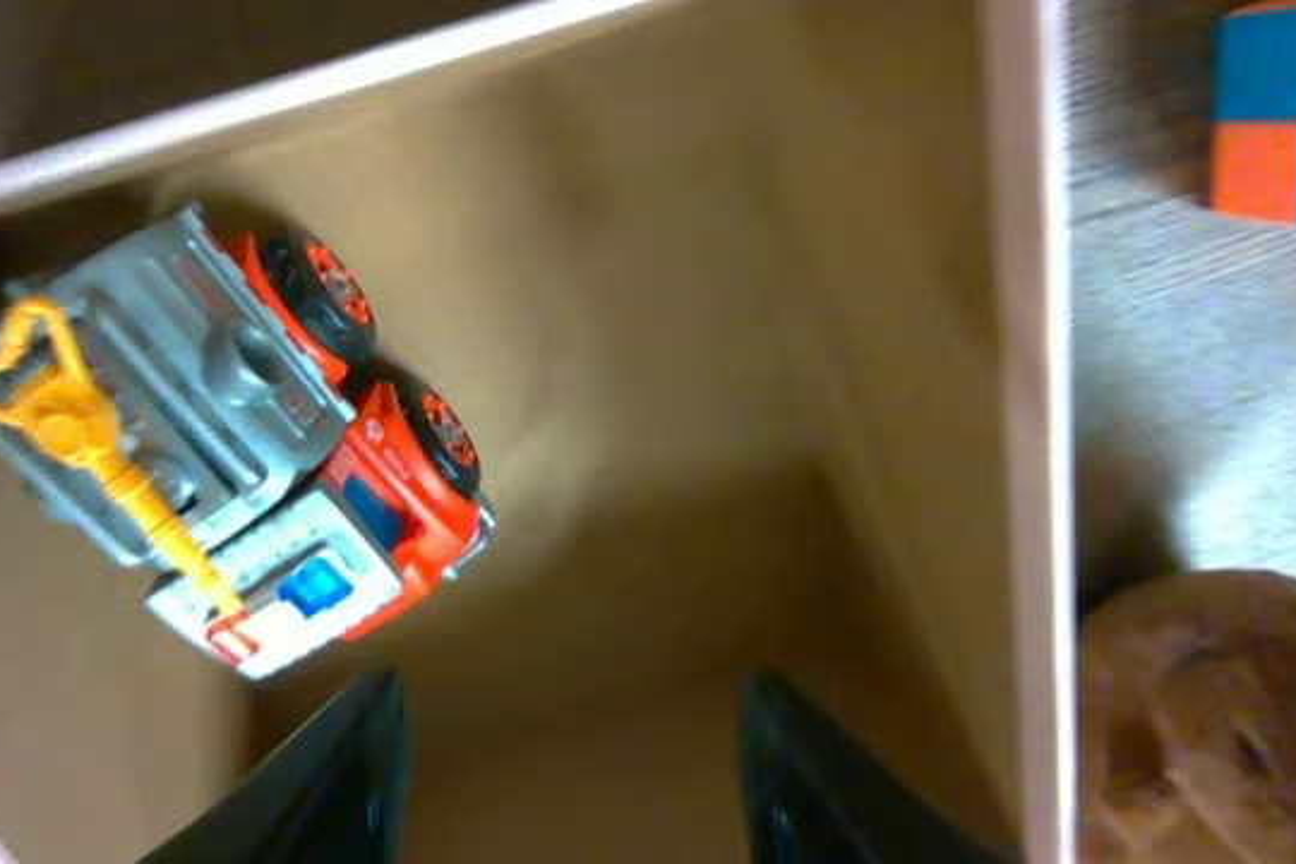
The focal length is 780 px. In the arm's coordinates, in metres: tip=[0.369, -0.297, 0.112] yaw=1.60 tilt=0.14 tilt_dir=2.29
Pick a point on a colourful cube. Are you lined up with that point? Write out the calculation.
Colourful cube: pixel (1278, 159)
Where the gripper would land: (528, 396)
Offset right in the picture ≈ 0.181 m
Offset up in the picture ≈ 0.061 m
Picture right, in the arm's axes = (cos(yaw), sin(yaw)) = (cos(1.60), sin(1.60)) = (-0.029, 1.000)
Picture up, in the arm's axes = (-sin(yaw), cos(yaw)) = (-1.000, -0.029)
Move = offset right * picture right + offset up * picture up = 0.181 * (-0.029, 1.000) + 0.061 * (-1.000, -0.029) = (-0.066, 0.179) m
Target = tip + move = (0.369, -0.297) + (-0.066, 0.179) = (0.303, -0.118) m
Distance to move = sqrt((-0.066)^2 + 0.179^2) = 0.191 m
Lined up (within 0.02 m)? 0.191 >= 0.02, so no
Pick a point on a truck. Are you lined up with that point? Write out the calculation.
Truck: pixel (200, 409)
Where the gripper would land: (528, 396)
Offset right in the picture ≈ -0.059 m
Offset up in the picture ≈ 0.021 m
Picture right, in the arm's axes = (cos(yaw), sin(yaw)) = (cos(1.60), sin(1.60)) = (-0.029, 1.000)
Picture up, in the arm's axes = (-sin(yaw), cos(yaw)) = (-1.000, -0.029)
Move = offset right * picture right + offset up * picture up = -0.059 * (-0.029, 1.000) + 0.021 * (-1.000, -0.029) = (-0.019, -0.060) m
Target = tip + move = (0.369, -0.297) + (-0.019, -0.060) = (0.350, -0.357) m
Distance to move = sqrt((-0.019)^2 + (-0.060)^2) = 0.063 m
Lined up (within 0.02 m)? 0.063 >= 0.02, so no
